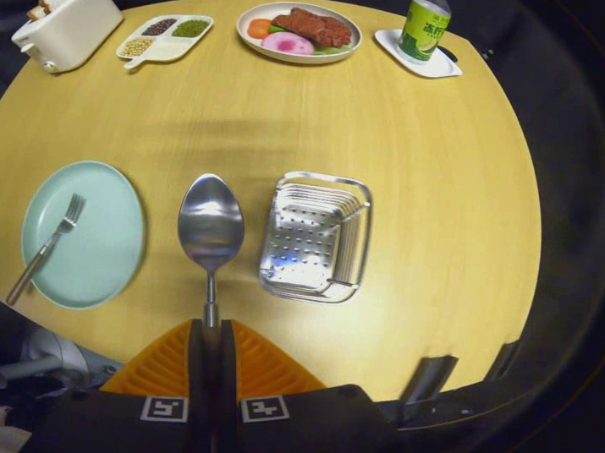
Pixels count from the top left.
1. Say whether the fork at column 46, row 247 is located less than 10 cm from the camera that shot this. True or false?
False
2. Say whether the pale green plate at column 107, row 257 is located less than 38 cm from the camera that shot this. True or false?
True
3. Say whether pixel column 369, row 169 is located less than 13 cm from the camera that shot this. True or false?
False
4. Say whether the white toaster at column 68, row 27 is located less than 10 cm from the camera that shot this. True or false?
False
